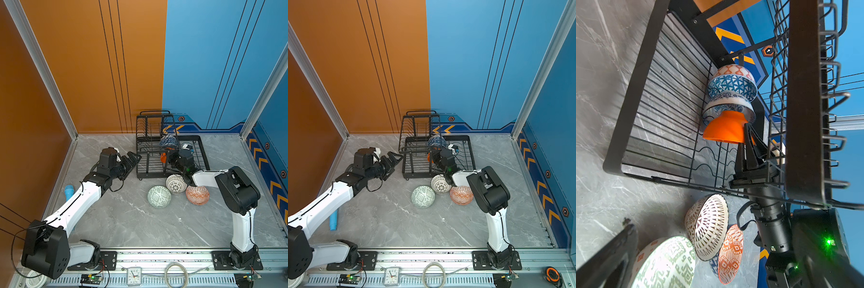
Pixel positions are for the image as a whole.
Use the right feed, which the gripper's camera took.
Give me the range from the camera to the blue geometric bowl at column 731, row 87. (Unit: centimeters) 33.7
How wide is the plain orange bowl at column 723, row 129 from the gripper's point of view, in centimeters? 6.6
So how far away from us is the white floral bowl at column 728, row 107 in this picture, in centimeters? 31.9
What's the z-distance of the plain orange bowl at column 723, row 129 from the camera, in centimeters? 29.1
